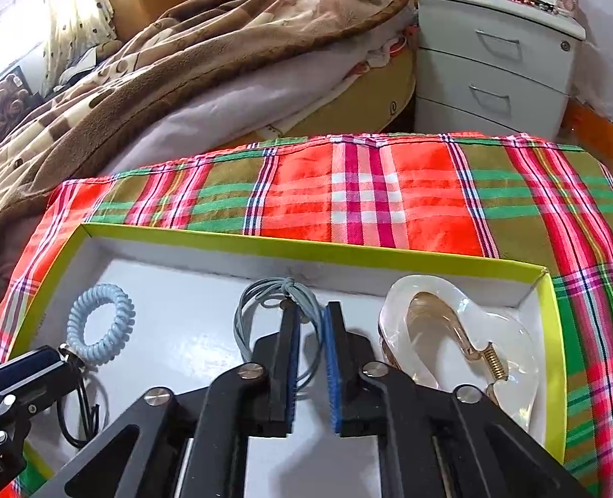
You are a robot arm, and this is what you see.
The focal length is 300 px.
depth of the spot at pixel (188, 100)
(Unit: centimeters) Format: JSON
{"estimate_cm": 37.4}
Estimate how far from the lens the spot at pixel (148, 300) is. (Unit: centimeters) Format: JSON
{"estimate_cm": 15.9}
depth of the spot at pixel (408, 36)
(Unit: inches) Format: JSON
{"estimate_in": 23.2}
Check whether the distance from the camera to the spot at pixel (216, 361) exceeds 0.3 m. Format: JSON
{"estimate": false}
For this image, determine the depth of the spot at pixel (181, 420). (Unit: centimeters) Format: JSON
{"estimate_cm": 6.4}
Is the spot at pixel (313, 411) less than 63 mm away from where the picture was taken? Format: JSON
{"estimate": false}
